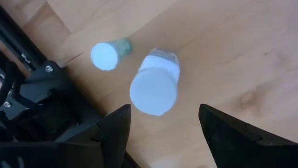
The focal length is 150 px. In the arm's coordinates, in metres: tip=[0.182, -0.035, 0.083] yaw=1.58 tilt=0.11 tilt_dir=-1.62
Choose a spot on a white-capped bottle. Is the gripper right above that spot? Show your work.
White-capped bottle: at (154, 88)
Spot straight below the gripper: (164, 101)
Gap right in the image: about -0.010 m
Gap up in the image: about 0.010 m
Image right, in the arm's axes = (cos(yaw), sin(yaw)) = (cos(1.58), sin(1.58)) = (-0.009, 1.000)
Image up, in the arm's axes = (-sin(yaw), cos(yaw)) = (-1.000, -0.009)
Move = gap right * image right + gap up * image up = -0.010 * (-0.009, 1.000) + 0.010 * (-1.000, -0.009) = (-0.010, -0.010) m
Goal = tip + move = (0.182, -0.035) + (-0.010, -0.010) = (0.172, -0.045) m
Length of the move = sqrt((-0.010)^2 + (-0.010)^2) = 0.014 m
Lined up (within 0.02 m)? 0.014 < 0.02, so yes
